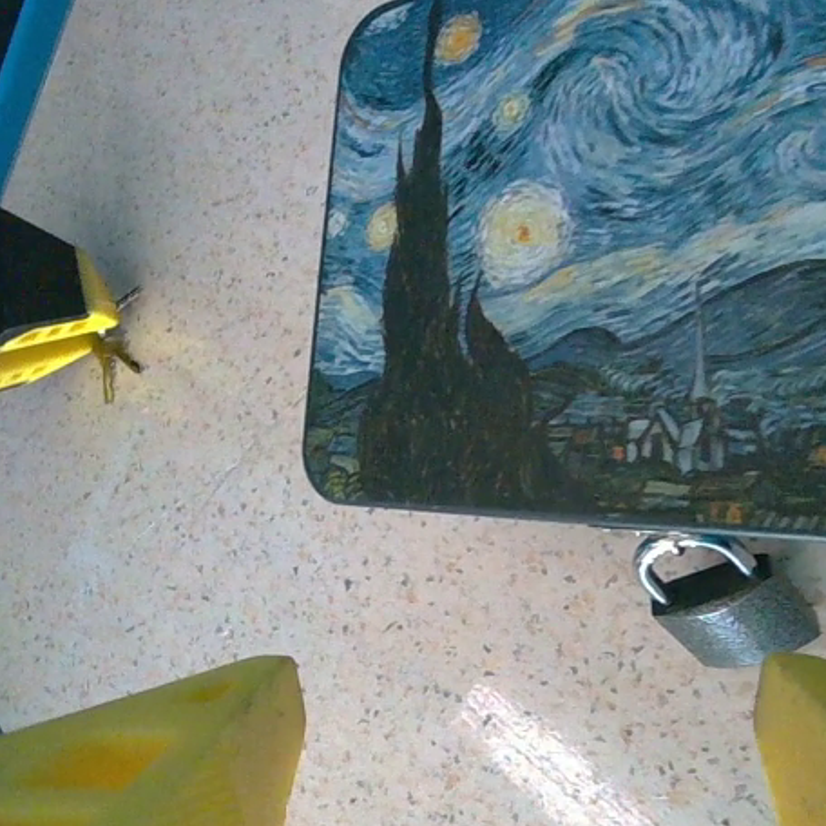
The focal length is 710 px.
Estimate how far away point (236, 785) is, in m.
0.07
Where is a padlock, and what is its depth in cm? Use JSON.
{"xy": [723, 602], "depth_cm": 16.5}
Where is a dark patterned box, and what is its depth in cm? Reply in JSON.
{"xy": [696, 258], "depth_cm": 13.0}
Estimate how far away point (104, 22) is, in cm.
41.4
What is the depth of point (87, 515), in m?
0.36
